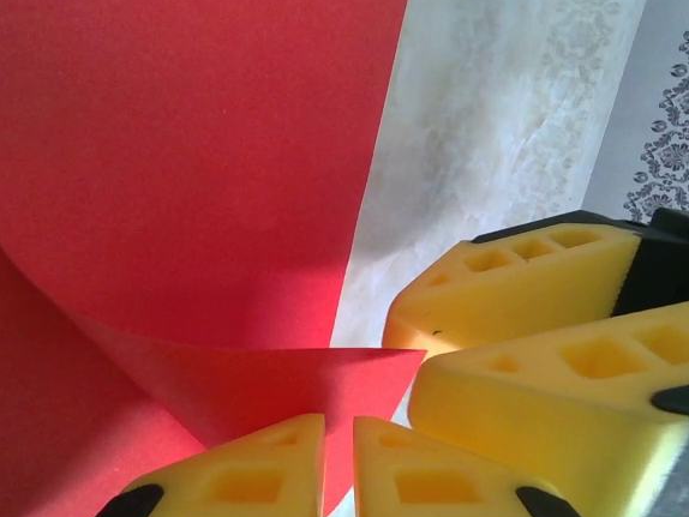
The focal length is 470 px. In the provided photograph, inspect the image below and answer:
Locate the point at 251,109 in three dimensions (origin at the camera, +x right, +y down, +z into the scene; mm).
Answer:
(-18, -29, 92)

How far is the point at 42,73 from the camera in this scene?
6.1cm

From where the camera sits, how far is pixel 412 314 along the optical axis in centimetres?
10.0

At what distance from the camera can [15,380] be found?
0.227 feet

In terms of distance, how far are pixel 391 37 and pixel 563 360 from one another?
0.092 meters

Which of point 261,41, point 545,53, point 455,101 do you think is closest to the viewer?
point 261,41

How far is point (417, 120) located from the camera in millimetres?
148

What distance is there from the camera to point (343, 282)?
0.142m

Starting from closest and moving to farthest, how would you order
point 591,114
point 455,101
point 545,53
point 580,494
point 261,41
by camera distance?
point 580,494
point 261,41
point 455,101
point 545,53
point 591,114

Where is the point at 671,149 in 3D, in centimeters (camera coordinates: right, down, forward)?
(37.0, -12.3, 53.7)

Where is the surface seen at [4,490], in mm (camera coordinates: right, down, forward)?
(-54, 37, 73)

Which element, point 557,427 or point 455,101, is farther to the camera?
point 455,101

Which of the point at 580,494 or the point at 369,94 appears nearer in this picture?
the point at 580,494

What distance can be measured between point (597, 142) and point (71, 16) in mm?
517

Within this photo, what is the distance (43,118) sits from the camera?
0.204 feet

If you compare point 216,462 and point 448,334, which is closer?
point 216,462

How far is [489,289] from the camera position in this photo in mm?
99

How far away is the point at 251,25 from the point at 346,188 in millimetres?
51

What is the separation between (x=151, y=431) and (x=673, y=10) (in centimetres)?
63.4

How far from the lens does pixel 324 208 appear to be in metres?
0.122

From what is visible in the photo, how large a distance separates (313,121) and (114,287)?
0.185 feet

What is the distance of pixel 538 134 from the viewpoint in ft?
0.915

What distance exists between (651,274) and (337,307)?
8.1 cm
